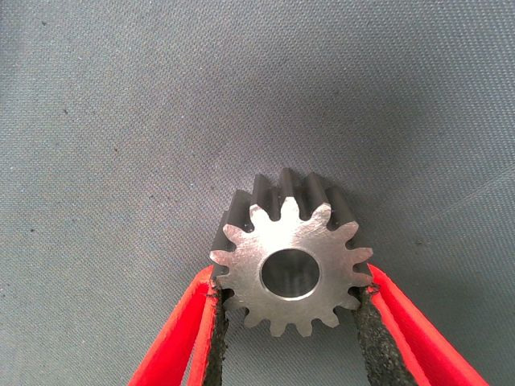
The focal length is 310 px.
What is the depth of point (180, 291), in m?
0.11
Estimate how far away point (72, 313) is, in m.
0.12
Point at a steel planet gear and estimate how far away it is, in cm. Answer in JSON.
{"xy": [294, 271], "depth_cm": 8.8}
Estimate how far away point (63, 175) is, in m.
0.10
